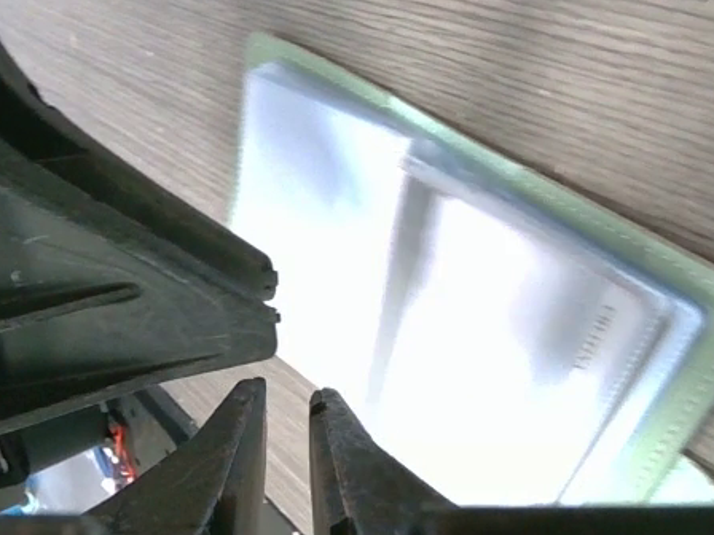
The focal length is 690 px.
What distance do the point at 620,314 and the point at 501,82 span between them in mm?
58

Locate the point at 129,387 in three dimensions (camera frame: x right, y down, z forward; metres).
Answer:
(-0.053, 0.028, 0.156)

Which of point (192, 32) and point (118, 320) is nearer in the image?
point (118, 320)

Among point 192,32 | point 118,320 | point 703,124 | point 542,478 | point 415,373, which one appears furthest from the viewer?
point 192,32

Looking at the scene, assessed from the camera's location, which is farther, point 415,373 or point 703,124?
point 415,373

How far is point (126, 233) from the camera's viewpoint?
147 mm

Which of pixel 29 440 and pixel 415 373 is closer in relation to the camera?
pixel 415 373

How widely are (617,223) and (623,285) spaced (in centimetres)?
1.4

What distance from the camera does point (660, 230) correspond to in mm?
144

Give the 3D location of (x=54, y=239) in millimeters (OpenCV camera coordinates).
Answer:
(-65, -6, 144)

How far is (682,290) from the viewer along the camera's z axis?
0.144 meters

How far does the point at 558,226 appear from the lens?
0.161 meters

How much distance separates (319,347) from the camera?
229 mm

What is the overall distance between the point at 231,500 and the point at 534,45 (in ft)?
0.383

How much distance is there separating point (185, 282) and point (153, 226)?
2.5 centimetres

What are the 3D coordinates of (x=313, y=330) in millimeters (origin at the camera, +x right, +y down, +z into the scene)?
(-15, 21, 229)

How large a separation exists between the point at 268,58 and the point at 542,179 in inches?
4.04

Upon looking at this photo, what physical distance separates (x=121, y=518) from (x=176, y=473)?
0.017m

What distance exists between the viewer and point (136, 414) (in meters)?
0.388

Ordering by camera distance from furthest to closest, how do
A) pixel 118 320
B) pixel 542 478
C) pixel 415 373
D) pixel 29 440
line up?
pixel 29 440, pixel 415 373, pixel 542 478, pixel 118 320

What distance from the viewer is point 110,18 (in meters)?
0.289

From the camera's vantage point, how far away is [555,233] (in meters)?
0.161

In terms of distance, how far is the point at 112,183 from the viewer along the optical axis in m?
0.170
